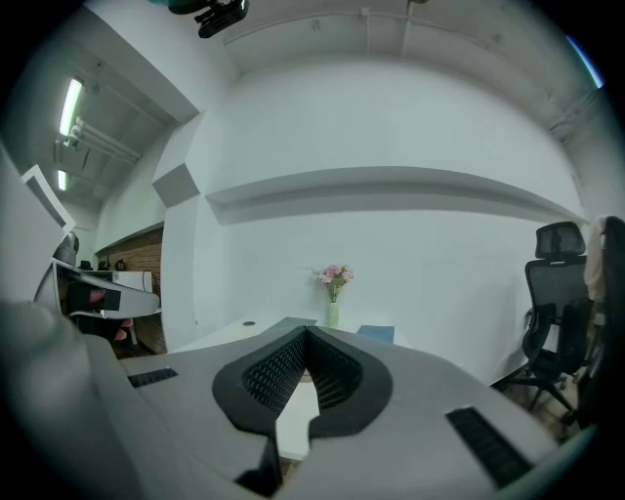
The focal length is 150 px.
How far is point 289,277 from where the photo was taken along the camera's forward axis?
2.310 feet

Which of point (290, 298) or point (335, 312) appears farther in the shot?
point (290, 298)

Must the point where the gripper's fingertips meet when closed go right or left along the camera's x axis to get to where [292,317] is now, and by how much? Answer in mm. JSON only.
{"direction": "left", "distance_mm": 83}

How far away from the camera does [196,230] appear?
62.4cm

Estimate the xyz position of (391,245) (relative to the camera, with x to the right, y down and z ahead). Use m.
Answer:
(0.364, -0.035, 0.632)

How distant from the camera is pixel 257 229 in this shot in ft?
2.459

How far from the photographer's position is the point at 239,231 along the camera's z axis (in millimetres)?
768

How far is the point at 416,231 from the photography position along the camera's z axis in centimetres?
61.5

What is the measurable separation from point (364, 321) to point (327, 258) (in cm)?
34.3

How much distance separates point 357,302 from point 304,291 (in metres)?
0.254

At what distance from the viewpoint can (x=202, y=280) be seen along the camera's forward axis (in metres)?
0.652

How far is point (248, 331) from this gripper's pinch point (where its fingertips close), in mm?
580

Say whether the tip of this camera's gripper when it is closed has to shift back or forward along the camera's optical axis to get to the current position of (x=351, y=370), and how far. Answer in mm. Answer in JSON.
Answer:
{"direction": "back", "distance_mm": 49}

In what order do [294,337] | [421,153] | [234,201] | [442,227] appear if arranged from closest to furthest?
1. [294,337]
2. [421,153]
3. [442,227]
4. [234,201]

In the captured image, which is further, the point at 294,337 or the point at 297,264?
the point at 297,264

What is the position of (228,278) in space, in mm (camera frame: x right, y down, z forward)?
(-473, 145, 764)

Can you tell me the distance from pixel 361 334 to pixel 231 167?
0.962m

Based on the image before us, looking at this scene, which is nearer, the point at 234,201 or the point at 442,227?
the point at 442,227

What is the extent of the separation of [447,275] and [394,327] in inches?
15.45

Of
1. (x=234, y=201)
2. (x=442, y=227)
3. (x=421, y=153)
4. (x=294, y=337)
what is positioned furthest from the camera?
(x=234, y=201)

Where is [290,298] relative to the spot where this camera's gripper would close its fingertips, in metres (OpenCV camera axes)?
(-0.097, 0.167, 0.589)

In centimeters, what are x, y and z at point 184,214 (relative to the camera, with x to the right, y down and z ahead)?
(-69.7, -21.2, 64.5)

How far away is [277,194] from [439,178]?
82.8 cm

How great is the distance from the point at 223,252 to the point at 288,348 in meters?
0.861

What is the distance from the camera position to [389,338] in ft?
1.402

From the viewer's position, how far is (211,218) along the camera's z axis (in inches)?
28.23

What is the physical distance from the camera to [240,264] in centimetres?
75.5
